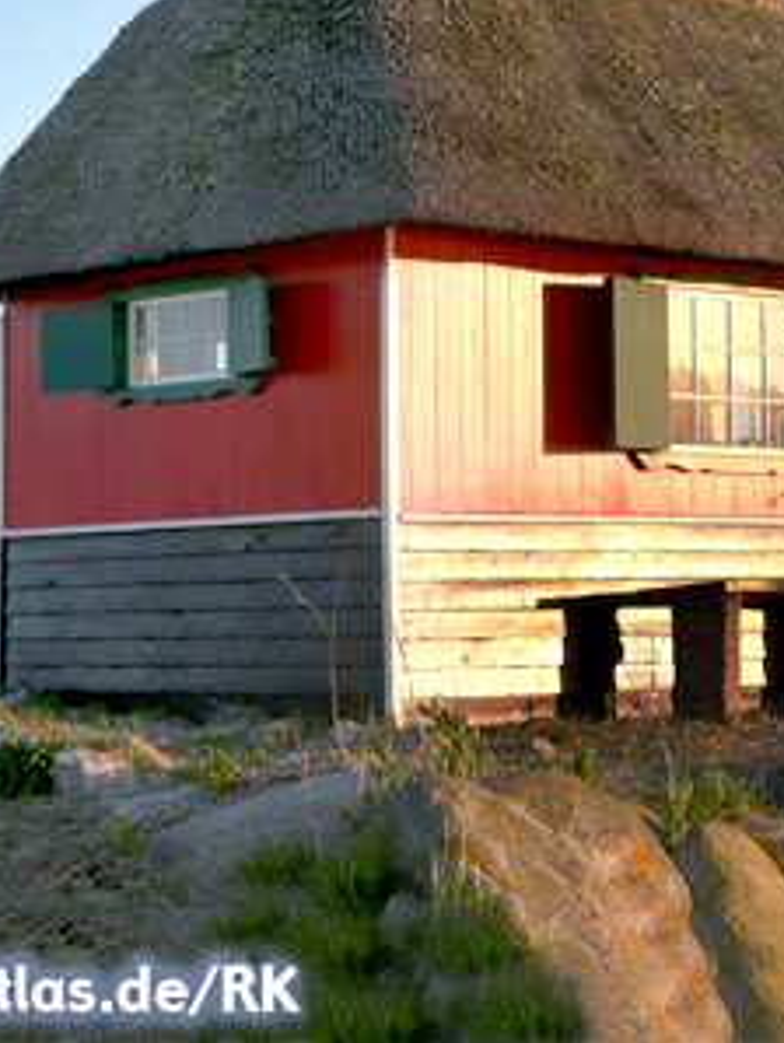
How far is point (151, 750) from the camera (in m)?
11.977
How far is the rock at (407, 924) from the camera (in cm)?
791.4
